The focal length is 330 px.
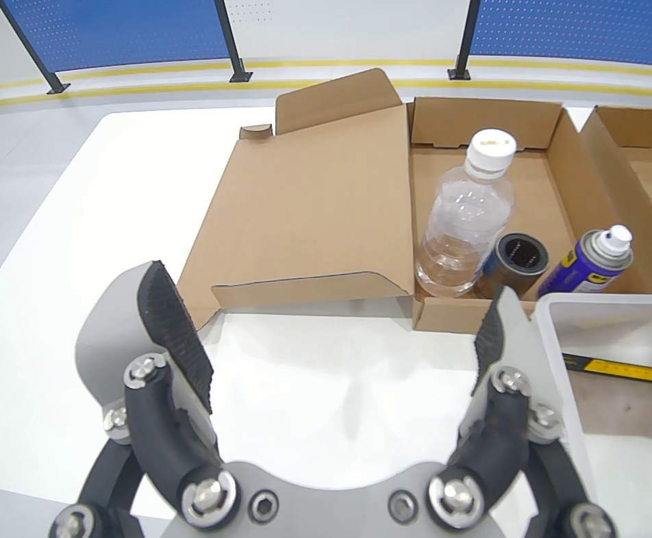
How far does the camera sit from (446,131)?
47.2cm

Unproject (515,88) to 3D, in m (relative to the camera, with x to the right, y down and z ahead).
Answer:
(1.187, -1.138, 1.968)

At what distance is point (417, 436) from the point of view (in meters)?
0.288

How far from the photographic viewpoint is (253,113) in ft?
1.909

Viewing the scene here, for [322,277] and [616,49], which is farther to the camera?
[616,49]

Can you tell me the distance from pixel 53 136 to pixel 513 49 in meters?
2.963

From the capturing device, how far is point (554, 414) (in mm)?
81

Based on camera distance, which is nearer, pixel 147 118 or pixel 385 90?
pixel 385 90

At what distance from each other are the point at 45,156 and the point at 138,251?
220.7 cm

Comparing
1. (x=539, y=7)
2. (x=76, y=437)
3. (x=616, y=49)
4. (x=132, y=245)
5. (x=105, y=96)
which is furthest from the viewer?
(x=105, y=96)

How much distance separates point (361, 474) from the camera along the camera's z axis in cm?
27.7

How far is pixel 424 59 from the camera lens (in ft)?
6.881

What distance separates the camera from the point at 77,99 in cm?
233.4

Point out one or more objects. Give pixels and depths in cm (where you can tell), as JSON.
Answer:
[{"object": "blue spray can", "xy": [590, 263], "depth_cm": 26.7}, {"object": "clear bottle", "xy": [466, 212]}, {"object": "black cylinder", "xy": [519, 260], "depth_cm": 31.4}]

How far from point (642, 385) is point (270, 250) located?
1.335ft

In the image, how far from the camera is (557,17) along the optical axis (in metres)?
1.772

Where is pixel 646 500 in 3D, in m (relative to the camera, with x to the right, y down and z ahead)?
(0.271, 0.196, 0.237)

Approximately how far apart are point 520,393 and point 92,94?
3117mm
